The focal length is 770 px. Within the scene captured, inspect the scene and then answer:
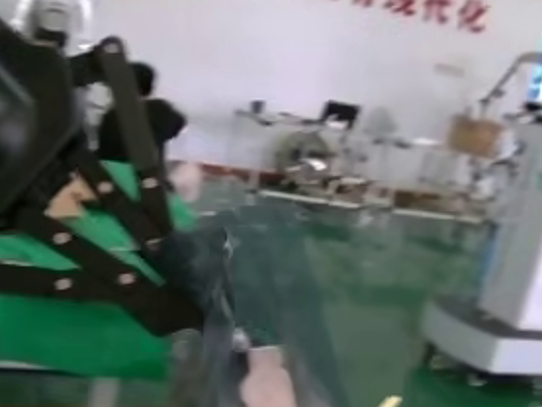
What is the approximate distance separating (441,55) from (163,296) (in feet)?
20.438

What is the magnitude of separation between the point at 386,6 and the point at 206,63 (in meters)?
1.451

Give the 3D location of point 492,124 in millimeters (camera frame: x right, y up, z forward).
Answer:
(1654, 586, 5994)

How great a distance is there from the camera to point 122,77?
0.928ft

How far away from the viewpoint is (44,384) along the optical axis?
242.0 centimetres

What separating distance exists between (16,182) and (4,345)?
3.758ft

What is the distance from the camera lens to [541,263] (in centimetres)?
303.4

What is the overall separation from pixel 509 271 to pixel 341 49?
3226mm

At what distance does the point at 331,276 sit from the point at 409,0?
2.717 m

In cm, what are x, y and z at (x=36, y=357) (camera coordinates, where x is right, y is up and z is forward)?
(-43.1, -28.2, 136.3)

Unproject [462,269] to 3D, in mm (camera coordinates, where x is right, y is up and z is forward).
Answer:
(1226, -430, 5041)

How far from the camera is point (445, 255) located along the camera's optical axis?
5310mm

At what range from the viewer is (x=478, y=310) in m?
3.254

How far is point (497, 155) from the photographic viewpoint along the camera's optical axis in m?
6.011

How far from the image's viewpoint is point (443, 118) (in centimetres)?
634.0

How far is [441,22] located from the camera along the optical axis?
20.278 feet

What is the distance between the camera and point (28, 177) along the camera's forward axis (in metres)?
0.268

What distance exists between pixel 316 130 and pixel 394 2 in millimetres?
1171
